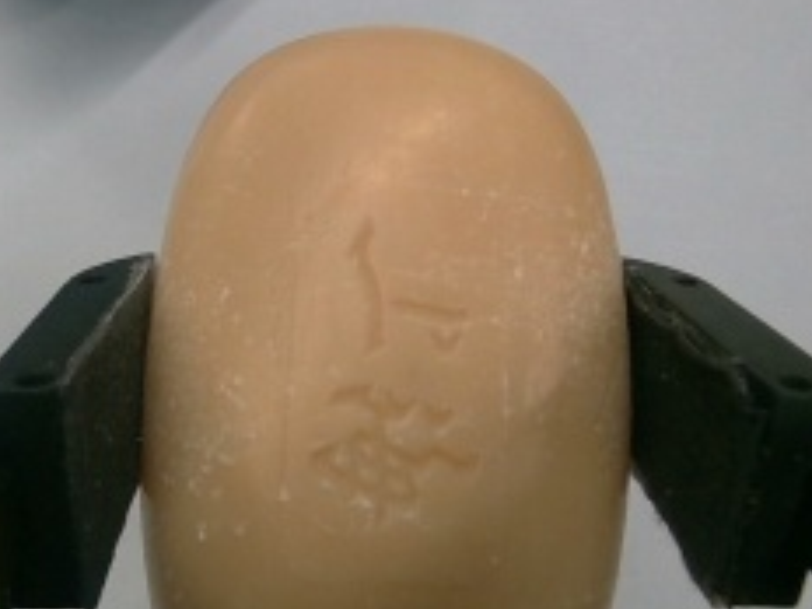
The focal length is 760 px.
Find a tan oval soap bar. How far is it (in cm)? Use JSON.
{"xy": [386, 467], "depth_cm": 8.1}
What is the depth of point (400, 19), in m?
0.220
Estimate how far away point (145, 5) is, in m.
0.223
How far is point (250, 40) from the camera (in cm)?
21.9
